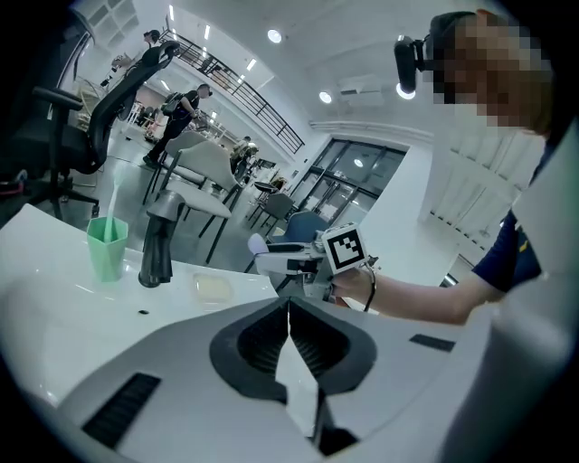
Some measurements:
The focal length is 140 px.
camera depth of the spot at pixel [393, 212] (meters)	2.86
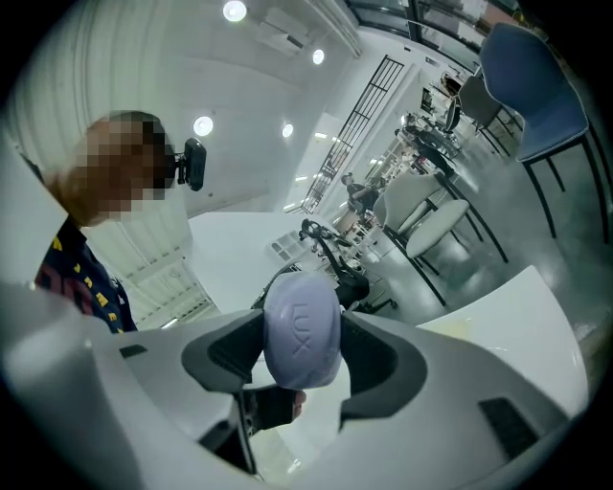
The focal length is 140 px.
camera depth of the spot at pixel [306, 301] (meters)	0.09
